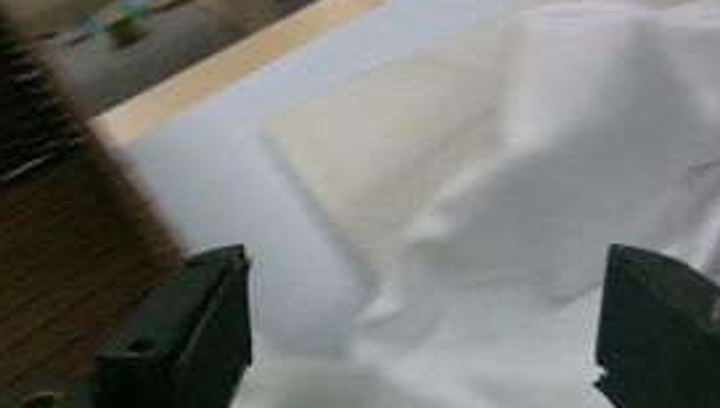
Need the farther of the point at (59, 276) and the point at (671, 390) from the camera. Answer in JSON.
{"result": "point at (59, 276)"}

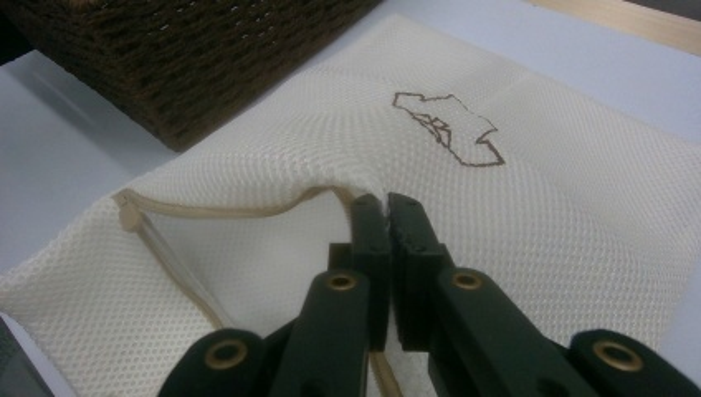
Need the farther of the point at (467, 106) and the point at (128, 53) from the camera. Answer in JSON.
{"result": "point at (467, 106)"}

